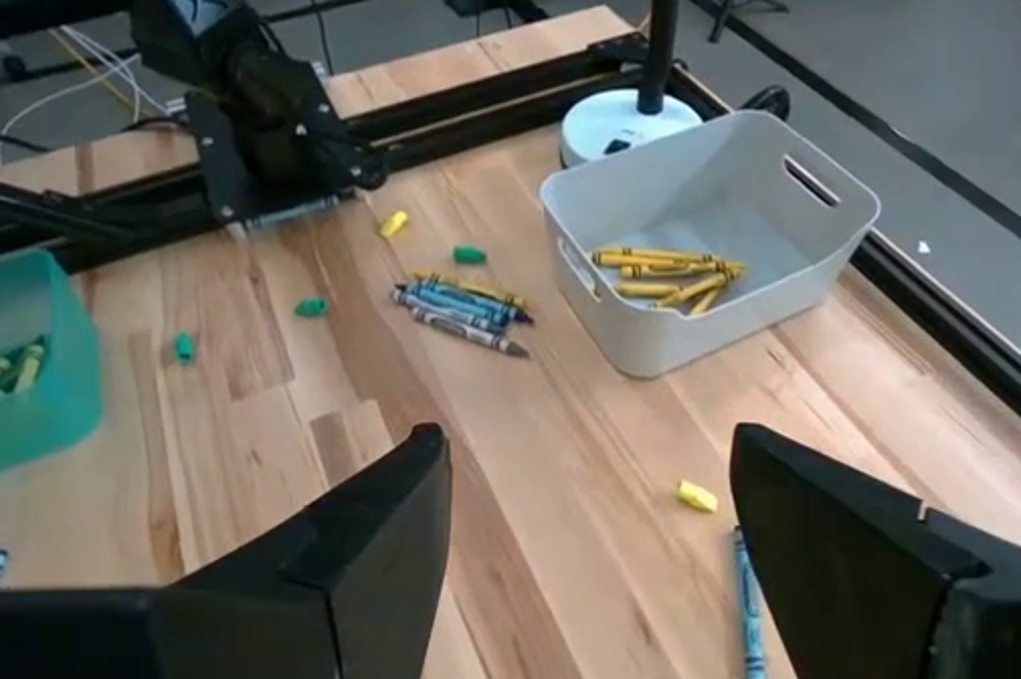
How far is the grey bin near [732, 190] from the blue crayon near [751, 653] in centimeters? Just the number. 34.2
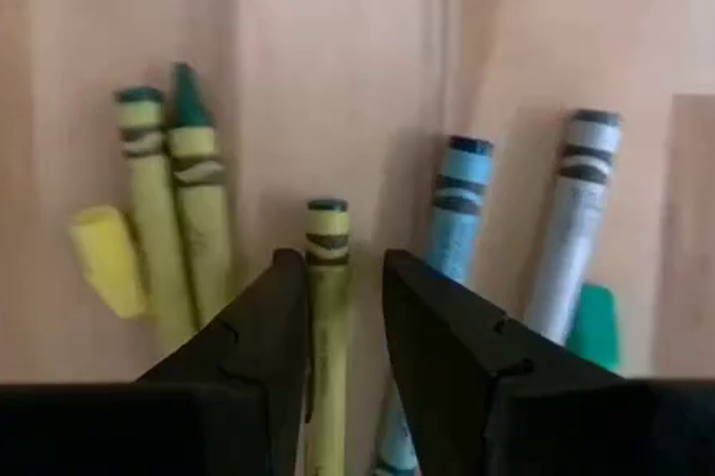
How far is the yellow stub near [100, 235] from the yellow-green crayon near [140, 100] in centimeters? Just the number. 2.7
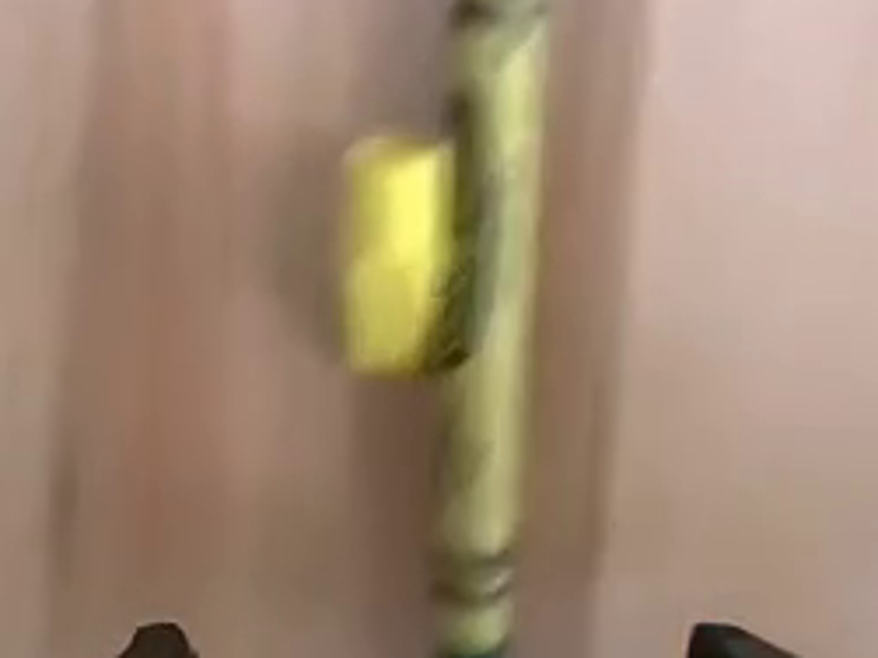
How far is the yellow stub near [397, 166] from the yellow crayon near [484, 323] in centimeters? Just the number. 1.9
